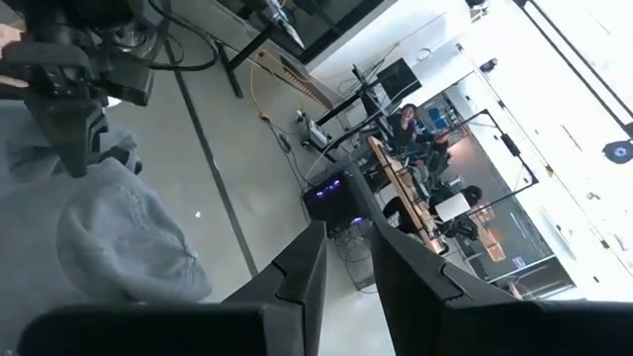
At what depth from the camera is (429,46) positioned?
5241mm

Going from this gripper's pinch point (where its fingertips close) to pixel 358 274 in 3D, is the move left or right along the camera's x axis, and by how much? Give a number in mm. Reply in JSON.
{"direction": "right", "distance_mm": 329}

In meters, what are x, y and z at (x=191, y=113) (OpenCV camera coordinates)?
(-1.001, -0.498, 2.431)

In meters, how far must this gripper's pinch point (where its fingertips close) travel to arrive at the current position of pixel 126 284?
0.30

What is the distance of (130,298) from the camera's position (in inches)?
12.41

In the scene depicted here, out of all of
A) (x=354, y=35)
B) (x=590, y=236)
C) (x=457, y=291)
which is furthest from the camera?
(x=354, y=35)

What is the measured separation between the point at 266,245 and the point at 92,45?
79.73 inches

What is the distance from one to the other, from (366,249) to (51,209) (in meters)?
3.18

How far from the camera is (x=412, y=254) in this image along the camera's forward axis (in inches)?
3.08

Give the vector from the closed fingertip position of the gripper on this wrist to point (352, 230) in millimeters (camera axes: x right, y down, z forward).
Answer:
(286, 498, 3052)

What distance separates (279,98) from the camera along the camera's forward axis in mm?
4018

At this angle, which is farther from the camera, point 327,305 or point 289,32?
point 289,32

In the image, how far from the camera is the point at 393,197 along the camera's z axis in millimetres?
3009

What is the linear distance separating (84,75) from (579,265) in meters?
4.86

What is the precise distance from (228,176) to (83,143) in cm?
207.9

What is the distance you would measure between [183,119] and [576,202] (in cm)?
436.9

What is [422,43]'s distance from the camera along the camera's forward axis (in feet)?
17.11

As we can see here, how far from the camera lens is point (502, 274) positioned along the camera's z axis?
394.0 centimetres

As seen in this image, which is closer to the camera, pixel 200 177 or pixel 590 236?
pixel 200 177

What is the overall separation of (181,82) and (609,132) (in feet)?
14.97

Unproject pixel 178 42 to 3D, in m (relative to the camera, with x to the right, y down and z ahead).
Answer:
(-1.291, -1.223, 2.845)

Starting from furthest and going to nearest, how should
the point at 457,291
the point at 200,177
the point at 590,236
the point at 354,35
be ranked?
the point at 354,35, the point at 590,236, the point at 200,177, the point at 457,291

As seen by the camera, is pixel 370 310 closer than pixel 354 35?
Yes

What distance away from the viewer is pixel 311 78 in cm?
554.4

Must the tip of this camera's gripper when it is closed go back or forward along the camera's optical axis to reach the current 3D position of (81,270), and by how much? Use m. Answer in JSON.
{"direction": "forward", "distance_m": 0.195}

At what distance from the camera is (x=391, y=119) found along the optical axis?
11.374 feet

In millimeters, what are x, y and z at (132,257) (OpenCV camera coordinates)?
(-196, 81, 326)
